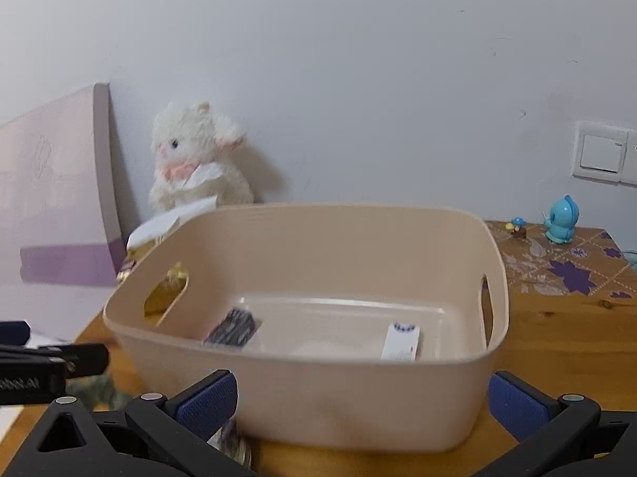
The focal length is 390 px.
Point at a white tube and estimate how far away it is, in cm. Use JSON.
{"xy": [401, 341], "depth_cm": 37.7}
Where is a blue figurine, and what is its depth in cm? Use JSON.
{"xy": [561, 227], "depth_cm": 53.9}
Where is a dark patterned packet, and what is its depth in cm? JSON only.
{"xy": [234, 327], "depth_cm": 40.4}
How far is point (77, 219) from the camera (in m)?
0.595
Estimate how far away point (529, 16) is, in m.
0.432
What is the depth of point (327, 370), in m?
0.216
